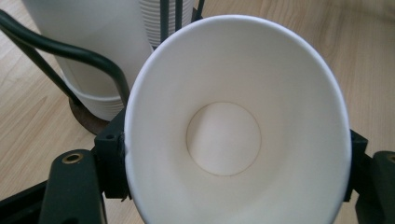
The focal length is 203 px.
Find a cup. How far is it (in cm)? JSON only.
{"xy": [233, 140], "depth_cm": 13.3}
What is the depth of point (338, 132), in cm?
7.0
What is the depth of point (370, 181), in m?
0.062
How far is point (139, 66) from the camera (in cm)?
14.5
